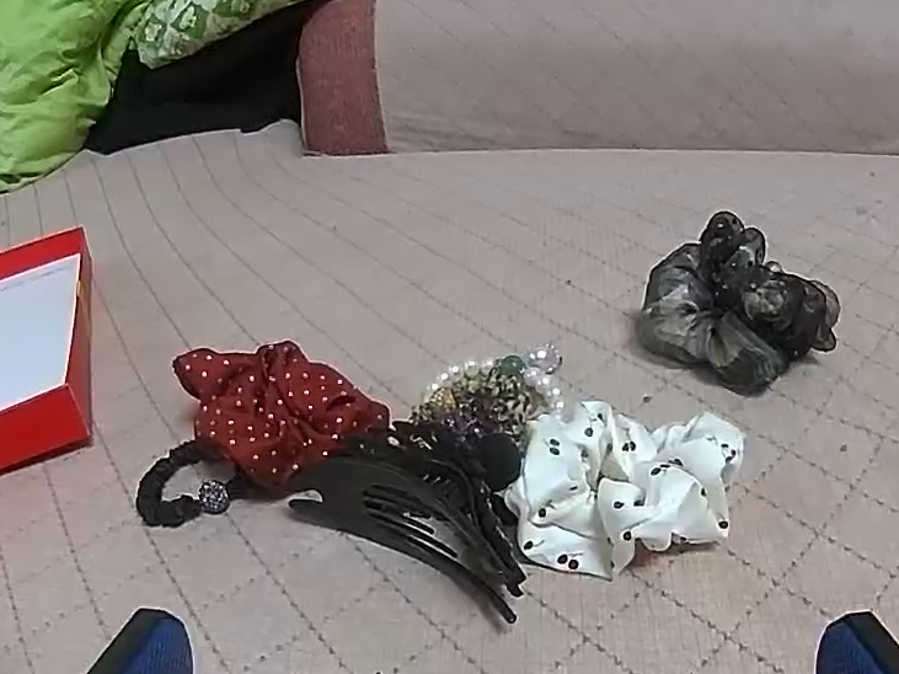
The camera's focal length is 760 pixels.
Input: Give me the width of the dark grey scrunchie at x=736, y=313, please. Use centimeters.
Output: 8.4 cm
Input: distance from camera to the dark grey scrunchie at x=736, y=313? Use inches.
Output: 13.7 in
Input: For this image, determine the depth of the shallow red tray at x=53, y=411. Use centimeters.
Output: 30.8 cm
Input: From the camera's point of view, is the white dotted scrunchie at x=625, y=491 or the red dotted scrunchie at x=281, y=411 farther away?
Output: the red dotted scrunchie
